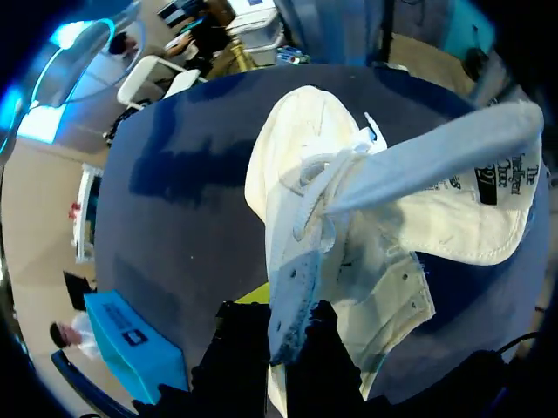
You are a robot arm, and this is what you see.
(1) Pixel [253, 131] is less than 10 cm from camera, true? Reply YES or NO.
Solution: NO
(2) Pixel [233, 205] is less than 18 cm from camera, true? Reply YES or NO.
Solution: NO
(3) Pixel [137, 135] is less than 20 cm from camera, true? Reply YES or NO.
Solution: NO
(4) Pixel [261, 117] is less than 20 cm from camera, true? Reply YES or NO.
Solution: NO
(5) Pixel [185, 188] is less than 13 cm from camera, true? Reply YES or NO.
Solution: NO
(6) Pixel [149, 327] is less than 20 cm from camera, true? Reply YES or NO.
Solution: NO
